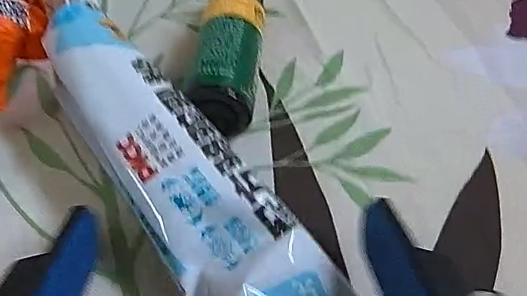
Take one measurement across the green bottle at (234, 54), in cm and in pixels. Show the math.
Real size ≈ 2.1 cm
Endpoints: (194, 49), (259, 57)
Apparent size = √((259 - 194)² + (57 - 49)²) = 65 px
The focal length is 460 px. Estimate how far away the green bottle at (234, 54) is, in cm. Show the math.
Distance from the camera = focal length · real size / apparent size = 460 · 2.1 / 65 = 14.9 cm
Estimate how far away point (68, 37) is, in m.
0.126
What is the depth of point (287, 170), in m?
0.142
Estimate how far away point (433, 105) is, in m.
0.164
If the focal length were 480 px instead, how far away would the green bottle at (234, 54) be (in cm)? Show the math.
Distance from the camera = focal length · real size / apparent size = 480 · 2.1 / 65 = 15.5 cm
